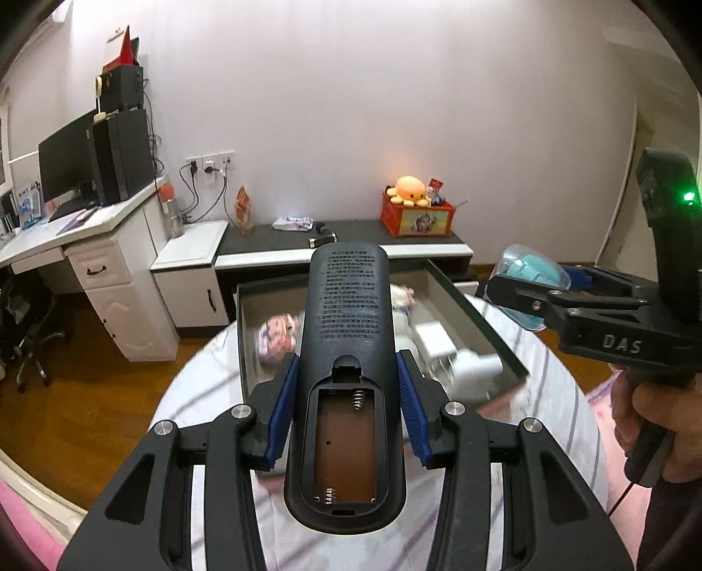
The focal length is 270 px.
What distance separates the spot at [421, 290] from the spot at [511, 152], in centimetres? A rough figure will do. ~153 centimetres
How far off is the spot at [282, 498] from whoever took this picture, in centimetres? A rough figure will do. ~18 centimetres
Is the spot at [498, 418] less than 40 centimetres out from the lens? Yes
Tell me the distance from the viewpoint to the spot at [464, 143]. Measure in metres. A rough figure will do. ~1.24 metres
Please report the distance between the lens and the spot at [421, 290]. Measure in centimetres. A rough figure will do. ~42 centimetres
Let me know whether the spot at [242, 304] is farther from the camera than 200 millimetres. Yes
